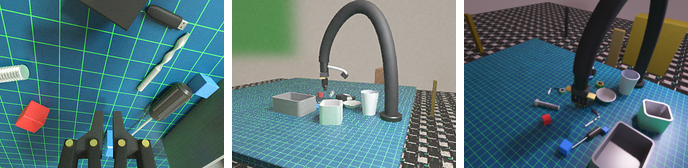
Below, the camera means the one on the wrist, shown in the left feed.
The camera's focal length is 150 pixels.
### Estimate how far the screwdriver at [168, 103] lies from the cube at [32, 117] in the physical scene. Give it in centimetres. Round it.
~16 cm

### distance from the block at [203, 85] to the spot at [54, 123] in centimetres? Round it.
~21 cm

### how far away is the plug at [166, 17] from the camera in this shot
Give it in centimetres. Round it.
~13 cm

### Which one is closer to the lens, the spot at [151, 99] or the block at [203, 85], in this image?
the block at [203, 85]

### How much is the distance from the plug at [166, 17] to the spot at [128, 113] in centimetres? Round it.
~14 cm

